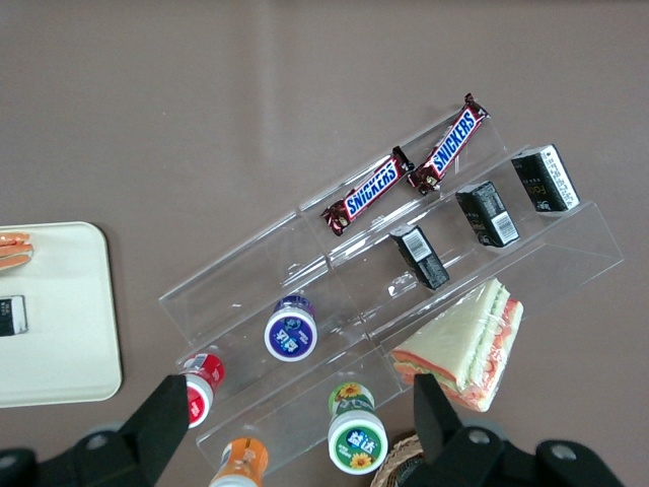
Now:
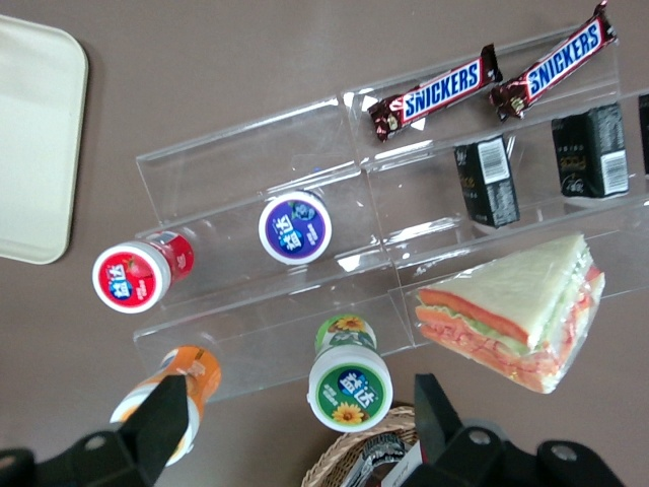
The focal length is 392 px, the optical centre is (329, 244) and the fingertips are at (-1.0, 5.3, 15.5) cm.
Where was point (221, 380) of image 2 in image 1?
[269, 457]
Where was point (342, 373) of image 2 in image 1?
[348, 434]
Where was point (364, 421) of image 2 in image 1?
[373, 462]
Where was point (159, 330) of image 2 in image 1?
[213, 432]
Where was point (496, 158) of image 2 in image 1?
[418, 243]
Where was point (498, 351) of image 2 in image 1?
[448, 389]
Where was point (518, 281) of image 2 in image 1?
[450, 335]
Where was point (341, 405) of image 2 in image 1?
[353, 456]
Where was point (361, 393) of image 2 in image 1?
[365, 444]
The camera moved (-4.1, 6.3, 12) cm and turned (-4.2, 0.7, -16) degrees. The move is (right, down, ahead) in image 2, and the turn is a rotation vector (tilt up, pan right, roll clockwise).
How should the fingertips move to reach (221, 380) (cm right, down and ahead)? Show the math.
Same point in image 1: (269, 457)
Lens distortion: small, but the shift is too small to rely on once the turn is undone
Estimated depth ≈ 33.9 cm
Right of the camera ≈ -9.4 cm
Down from the camera ≈ 11.9 cm
Offset = (right, down, depth) - fingertips = (-9.4, 11.9, 33.9) - (-1.0, 5.3, 15.5) = (-8.4, 6.6, 18.4) cm
Between the fingers? no
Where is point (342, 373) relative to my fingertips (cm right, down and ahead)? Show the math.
Same point in image 1: (348, 434)
Lens distortion: small
Corrected for the turn = (348, 434) rotated by (4.2, -0.7, 16) degrees = (295, 397)
Disparity in x = 295 - 342 = -47 px
Pixels from centre = 295 - 329 = -34 px
Depth = (focal length · move right - pixels from centre · move ahead) / disparity = (392 · (-4.1) - (-34) · 12) / (-47) = (-1607.2 - (-408)) / (-47) = -1199.2 / (-47) = 25.5 cm
Right of the camera = (x - centre x) · depth / focal length = (342 - 329) · 25.5 / 392 = 0.8 cm
Down from the camera = (y - centre y) · depth / focal length = (373 - 244) · 25.5 / 392 = 8.4 cm
Offset = (right, down, depth) - fingertips = (0.8, 8.4, 25.5) - (-1.0, 5.3, 15.5) = (1.8, 3.1, 10.0) cm
Between the fingers? no
